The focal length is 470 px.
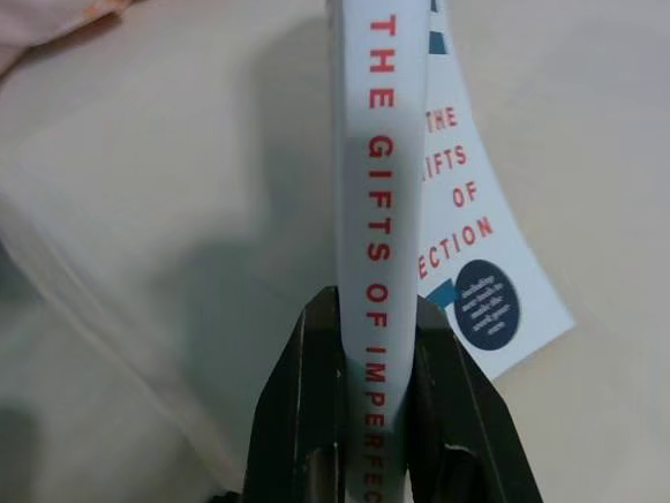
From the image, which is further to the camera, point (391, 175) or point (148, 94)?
point (148, 94)

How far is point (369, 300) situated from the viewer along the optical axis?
0.228 feet

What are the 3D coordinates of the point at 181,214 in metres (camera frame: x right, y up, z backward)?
(-0.072, 0.017, -0.218)

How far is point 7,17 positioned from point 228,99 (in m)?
0.125

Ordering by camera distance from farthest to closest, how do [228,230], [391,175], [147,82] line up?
[147,82] > [228,230] > [391,175]

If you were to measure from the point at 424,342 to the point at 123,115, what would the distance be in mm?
232

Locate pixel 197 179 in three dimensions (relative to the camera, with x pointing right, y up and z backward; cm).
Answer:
(-6.7, 3.5, -22.7)

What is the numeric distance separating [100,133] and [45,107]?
0.134 ft

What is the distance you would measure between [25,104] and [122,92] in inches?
2.09

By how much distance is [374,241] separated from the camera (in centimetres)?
6.7

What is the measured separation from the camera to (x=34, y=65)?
26.7 centimetres

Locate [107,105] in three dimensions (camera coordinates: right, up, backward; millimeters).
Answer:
(-124, 80, -253)

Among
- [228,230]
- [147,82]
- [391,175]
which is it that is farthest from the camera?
[147,82]

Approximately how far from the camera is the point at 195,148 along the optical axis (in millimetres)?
236

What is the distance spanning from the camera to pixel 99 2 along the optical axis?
271mm

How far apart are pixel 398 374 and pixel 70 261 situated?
19.4cm

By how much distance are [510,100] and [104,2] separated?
0.796 ft

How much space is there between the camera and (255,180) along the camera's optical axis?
0.226 metres

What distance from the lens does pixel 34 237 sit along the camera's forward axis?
8.89 inches

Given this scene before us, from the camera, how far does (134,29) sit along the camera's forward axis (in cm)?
28.3

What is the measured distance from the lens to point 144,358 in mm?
201

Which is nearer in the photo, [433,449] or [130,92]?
[433,449]

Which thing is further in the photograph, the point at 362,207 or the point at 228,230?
the point at 228,230
